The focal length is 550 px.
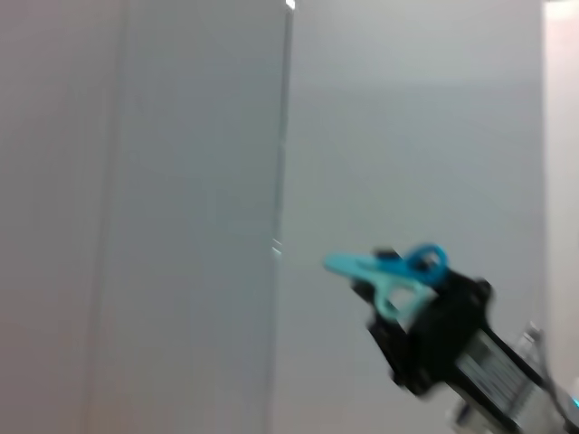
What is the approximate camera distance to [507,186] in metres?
0.79

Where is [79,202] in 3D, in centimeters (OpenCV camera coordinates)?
(-18.8, -1.6, 51.0)

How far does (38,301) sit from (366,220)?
50.9 centimetres

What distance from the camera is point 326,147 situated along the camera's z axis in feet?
2.90

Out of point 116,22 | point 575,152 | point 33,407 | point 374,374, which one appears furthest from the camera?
point 575,152

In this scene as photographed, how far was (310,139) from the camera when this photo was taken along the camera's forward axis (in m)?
0.89

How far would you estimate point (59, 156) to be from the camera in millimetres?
488

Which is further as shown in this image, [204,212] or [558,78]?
[558,78]

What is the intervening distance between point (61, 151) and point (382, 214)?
0.49m

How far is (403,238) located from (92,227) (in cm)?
46.7

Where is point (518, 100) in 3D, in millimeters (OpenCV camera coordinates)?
(338, -171, 800)

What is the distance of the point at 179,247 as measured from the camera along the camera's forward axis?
662 mm

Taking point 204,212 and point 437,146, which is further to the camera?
point 437,146

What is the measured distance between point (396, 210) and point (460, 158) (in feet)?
0.39

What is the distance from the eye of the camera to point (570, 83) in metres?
2.32

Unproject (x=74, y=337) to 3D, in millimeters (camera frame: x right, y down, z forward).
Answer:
(-190, 108, 505)

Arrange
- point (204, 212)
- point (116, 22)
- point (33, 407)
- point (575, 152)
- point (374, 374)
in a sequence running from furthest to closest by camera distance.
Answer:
point (575, 152), point (374, 374), point (204, 212), point (116, 22), point (33, 407)

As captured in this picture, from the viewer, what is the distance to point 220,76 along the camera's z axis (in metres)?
0.75

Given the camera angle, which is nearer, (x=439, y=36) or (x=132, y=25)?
(x=132, y=25)

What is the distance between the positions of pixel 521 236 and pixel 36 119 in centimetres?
62.6

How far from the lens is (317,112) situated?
0.90 m

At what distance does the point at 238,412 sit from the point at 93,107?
493 mm

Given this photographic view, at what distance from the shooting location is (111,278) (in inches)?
21.72
